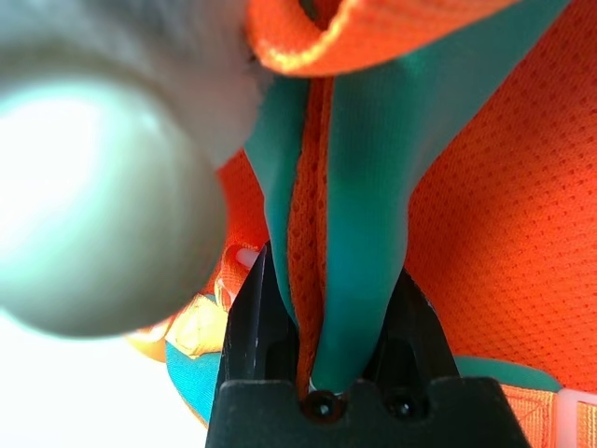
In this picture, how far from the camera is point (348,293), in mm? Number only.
74
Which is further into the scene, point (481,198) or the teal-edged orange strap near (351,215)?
point (481,198)
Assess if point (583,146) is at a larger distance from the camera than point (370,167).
yes
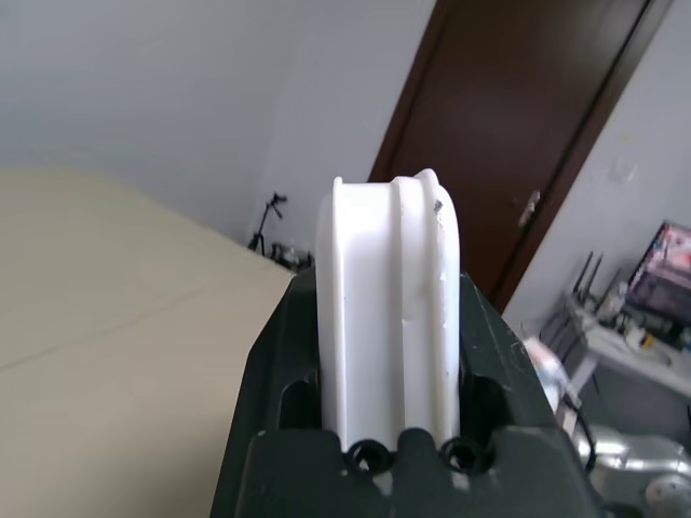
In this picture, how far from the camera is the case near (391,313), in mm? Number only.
84
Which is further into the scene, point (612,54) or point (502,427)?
point (612,54)
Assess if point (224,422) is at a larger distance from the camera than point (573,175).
no
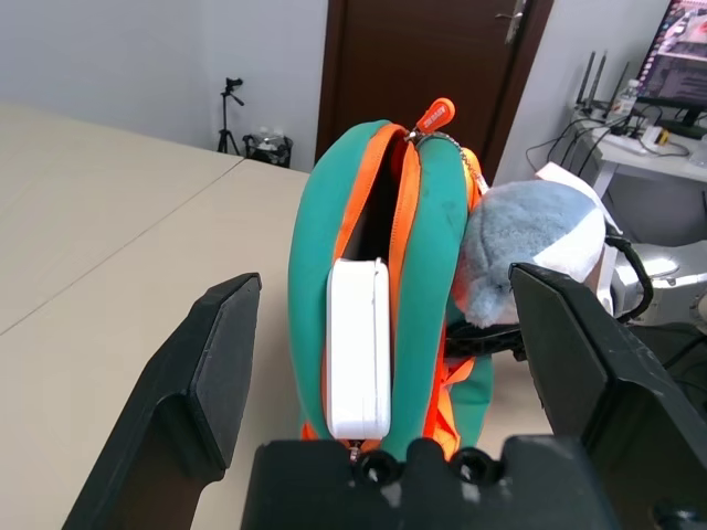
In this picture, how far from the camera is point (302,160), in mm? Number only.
2428
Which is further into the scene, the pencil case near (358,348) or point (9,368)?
point (9,368)
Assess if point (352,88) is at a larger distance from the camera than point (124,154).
yes
